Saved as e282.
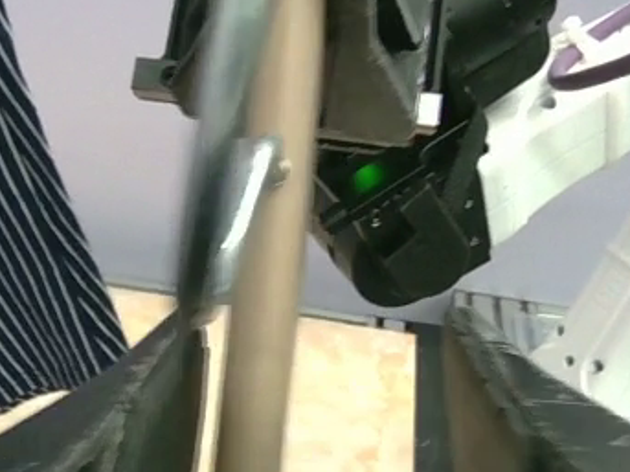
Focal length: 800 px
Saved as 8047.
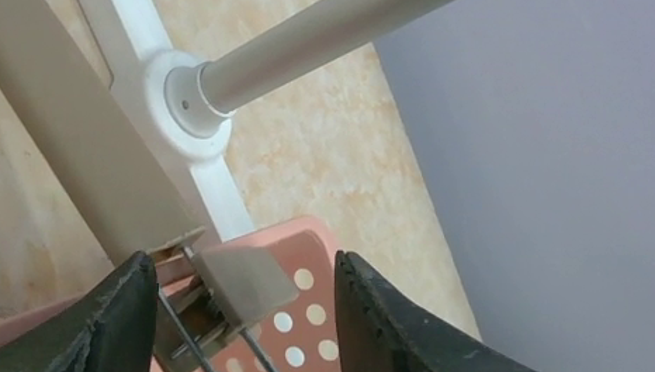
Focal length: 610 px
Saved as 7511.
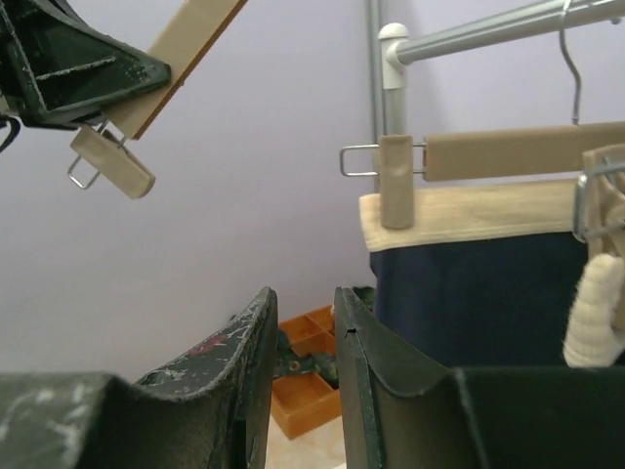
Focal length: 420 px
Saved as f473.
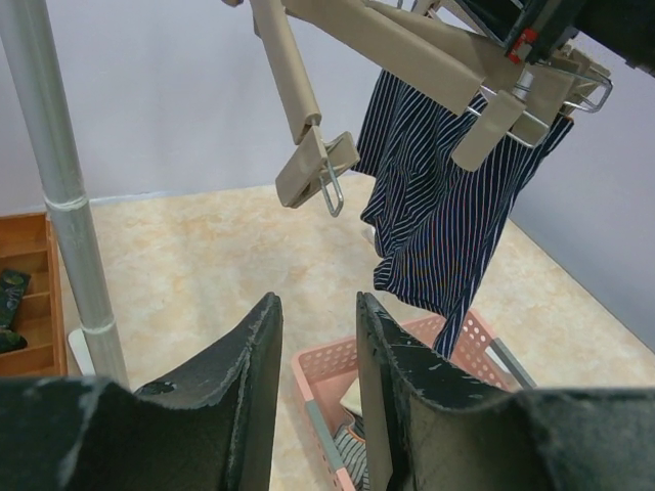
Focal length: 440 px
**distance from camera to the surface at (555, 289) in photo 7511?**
Around 0.273 m

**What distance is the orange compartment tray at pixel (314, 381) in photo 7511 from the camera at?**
Around 0.728 m

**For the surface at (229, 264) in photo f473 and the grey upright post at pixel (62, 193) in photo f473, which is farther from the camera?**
The surface at (229, 264) in photo f473

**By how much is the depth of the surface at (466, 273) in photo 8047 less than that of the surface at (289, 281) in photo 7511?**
0.226 m

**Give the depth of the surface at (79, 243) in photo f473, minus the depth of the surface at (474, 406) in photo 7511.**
0.219 m

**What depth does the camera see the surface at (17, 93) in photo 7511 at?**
Around 0.263 m

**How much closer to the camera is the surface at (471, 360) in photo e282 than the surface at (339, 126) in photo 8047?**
0.360 m

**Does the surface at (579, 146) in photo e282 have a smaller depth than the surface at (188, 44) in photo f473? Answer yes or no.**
Yes

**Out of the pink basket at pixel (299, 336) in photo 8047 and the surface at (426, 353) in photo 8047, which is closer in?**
The surface at (426, 353) in photo 8047

